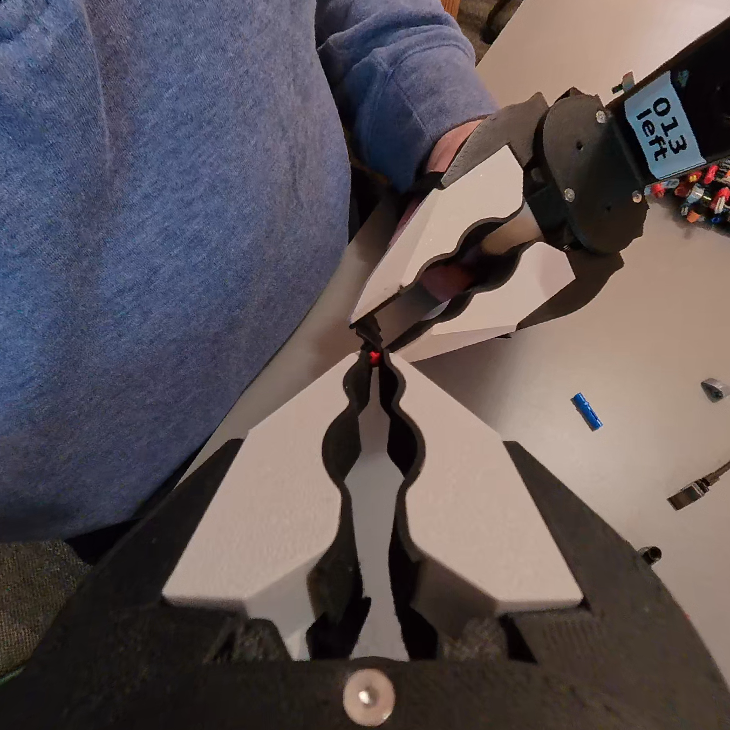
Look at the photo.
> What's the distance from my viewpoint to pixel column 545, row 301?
19.5 cm
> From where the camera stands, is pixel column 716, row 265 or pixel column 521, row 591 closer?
pixel column 521, row 591
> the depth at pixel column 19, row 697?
5.1 cm
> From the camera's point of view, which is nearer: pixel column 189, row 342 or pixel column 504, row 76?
pixel column 189, row 342
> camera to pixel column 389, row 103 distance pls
29.3 cm
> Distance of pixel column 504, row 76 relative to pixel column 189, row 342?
41.3 cm
